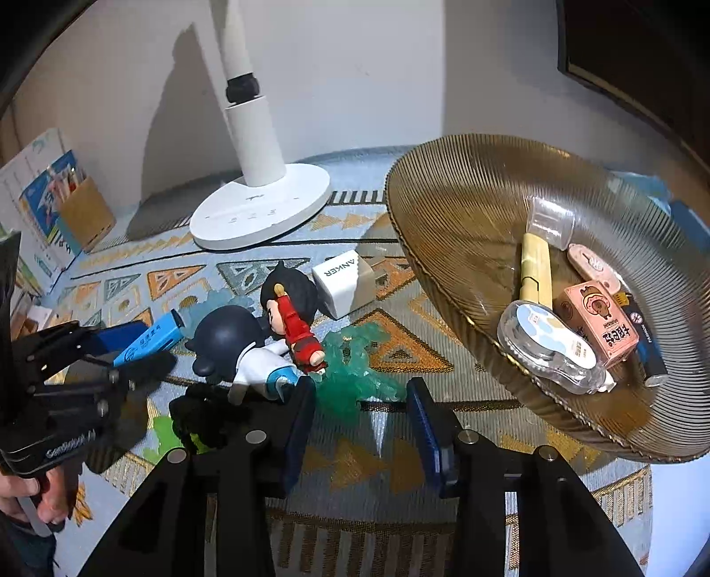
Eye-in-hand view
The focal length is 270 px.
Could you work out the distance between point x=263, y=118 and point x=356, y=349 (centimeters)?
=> Going straight from point x=263, y=118 to point x=356, y=349 covers 24.6 centimeters.
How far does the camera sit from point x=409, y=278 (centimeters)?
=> Point x=409, y=278 appears at a camera distance of 18.1 centimeters.
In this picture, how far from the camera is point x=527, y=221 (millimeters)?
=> Point x=527, y=221 sits 198 millimeters from the camera.
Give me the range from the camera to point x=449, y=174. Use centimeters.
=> The camera sees point x=449, y=174 at a depth of 18.0 centimeters.
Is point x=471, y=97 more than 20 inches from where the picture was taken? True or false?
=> False
